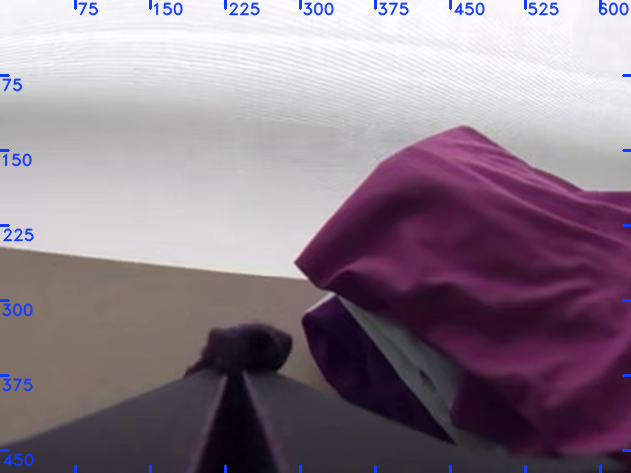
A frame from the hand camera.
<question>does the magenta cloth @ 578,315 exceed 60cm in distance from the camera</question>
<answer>nope</answer>
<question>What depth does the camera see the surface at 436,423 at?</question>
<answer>about 31.5cm</answer>
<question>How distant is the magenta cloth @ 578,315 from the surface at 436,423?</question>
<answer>about 10.9cm</answer>
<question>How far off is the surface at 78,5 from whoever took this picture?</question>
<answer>about 46.6cm</answer>
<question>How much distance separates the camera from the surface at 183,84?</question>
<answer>about 52.6cm</answer>
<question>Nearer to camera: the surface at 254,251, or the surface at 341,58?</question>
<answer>the surface at 341,58</answer>
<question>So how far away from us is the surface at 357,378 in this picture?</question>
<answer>about 36.6cm</answer>
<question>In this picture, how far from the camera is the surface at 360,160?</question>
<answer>about 58.3cm</answer>
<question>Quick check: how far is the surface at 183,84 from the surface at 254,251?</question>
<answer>about 22.5cm</answer>
